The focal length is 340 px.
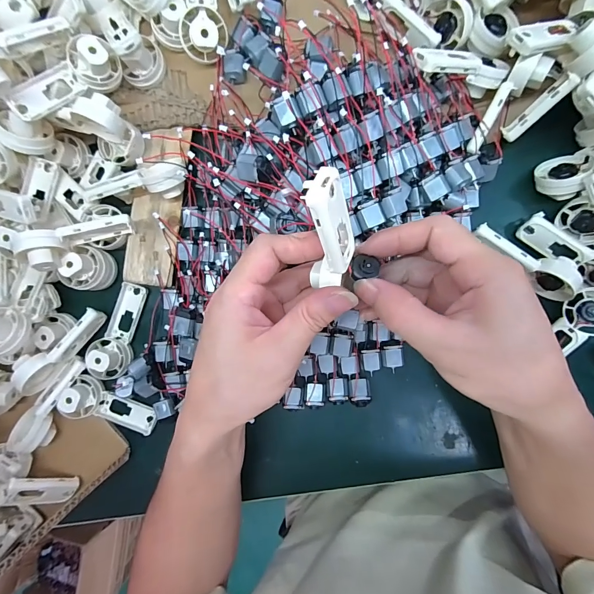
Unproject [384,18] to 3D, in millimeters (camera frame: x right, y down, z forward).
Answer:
(74, -236, 291)

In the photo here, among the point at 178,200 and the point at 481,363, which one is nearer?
the point at 481,363

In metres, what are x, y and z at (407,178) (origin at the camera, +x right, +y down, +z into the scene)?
(0.091, -0.098, 0.283)

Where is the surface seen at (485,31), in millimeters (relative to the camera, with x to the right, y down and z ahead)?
(151, -212, 275)

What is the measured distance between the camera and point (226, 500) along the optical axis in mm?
259

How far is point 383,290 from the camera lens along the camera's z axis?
0.189 meters

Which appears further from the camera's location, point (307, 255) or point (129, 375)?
point (129, 375)

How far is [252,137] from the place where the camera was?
0.854 ft

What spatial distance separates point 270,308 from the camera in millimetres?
234

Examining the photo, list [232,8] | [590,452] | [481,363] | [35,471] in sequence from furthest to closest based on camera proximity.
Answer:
[35,471] → [232,8] → [590,452] → [481,363]

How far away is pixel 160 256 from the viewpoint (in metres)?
0.322

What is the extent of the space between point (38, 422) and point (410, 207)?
378mm

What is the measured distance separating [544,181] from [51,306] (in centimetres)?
45.7

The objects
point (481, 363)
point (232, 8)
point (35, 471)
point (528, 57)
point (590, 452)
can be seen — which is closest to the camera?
point (481, 363)

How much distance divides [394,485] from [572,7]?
455 millimetres

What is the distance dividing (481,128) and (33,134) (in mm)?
376

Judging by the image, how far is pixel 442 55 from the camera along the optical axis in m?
0.258

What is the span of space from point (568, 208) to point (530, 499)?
0.240m

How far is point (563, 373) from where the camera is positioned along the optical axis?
0.182 meters

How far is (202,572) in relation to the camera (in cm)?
26.5

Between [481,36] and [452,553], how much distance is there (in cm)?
41.8

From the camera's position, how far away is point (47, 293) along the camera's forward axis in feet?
1.047

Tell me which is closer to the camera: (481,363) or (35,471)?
(481,363)
